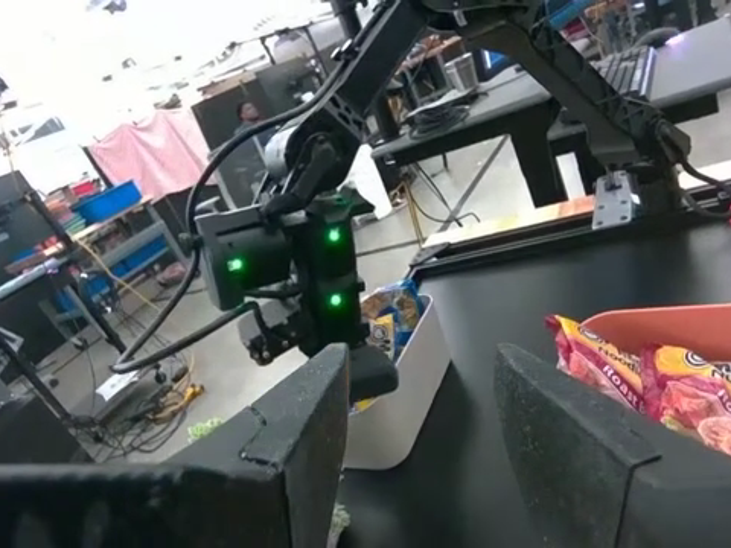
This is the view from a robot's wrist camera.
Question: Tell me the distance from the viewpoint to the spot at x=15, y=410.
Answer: 2.13m

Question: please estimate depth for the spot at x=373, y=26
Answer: 0.43m

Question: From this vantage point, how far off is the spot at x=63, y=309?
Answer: 4.08m

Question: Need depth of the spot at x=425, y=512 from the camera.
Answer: 0.41m

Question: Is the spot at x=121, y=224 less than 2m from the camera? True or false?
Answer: false

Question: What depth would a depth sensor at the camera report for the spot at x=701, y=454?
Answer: 0.06m

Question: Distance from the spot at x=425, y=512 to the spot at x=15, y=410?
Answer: 2.34m

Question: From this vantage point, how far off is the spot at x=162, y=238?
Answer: 4.92m

